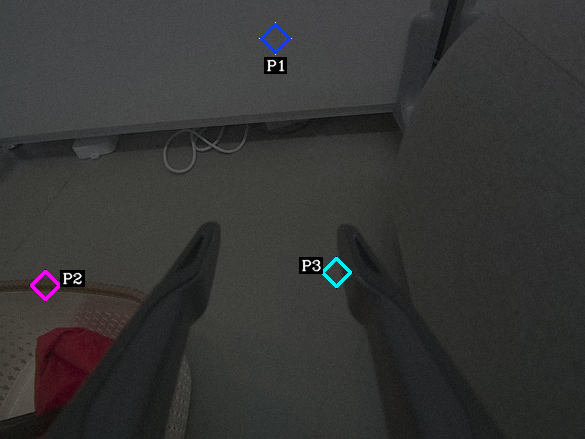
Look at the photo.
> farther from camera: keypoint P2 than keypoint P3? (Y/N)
N
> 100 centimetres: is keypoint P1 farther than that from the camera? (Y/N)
N
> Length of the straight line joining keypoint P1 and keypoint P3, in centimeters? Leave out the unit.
40.7
